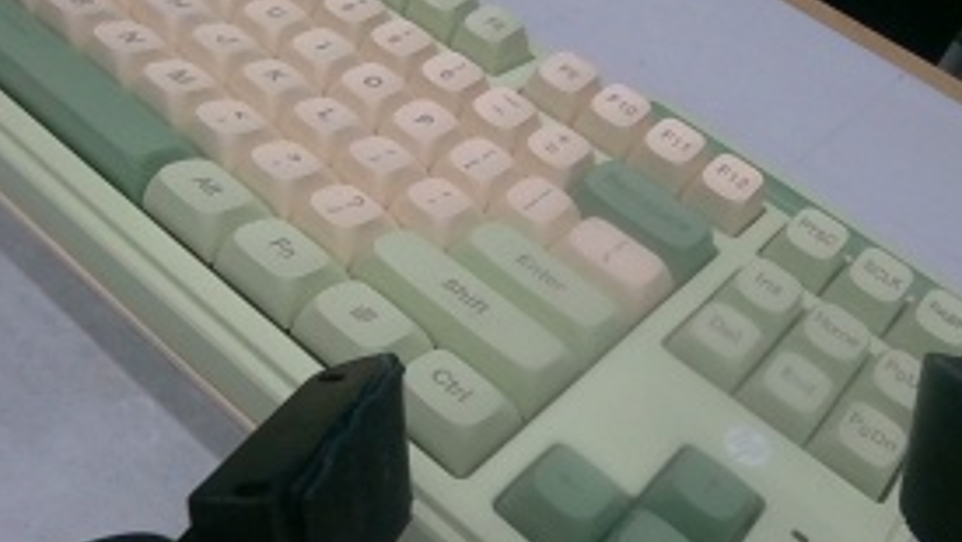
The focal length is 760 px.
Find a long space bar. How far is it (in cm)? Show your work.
Pixel: (99, 120)
Edge pixels: (4, 86), (52, 31)
Apparent size = sqrt((52 - 4)**2 + (86 - 31)**2) = 73 px
Actual size ~ 1.7 cm
Depth = focal length * actual size / apparent size = 760 * 1.7 / 73 = 17.7 cm
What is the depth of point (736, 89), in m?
0.327
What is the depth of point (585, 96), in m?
0.213
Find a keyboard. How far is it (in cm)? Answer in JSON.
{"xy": [337, 176], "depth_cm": 17.4}
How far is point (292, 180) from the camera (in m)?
0.165
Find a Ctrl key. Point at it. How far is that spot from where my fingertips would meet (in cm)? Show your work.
Where the fingertips would meet: at (656, 425), depth ~ 11.2 cm
Ctrl key: at (460, 410), depth ~ 14.0 cm
Ahead = object depth - fingertip depth = 14.0 - 11.2 = 2.8 cm
Right of the fingertips ~ -3.4 cm
Down from the fingertips ~ -0.1 cm
Straight-line distance = sqrt(ahead**2 + right**2 + down**2) = sqrt(2.8**2 + (-3.4)**2 + (-0.1)**2) = 4.4 cm
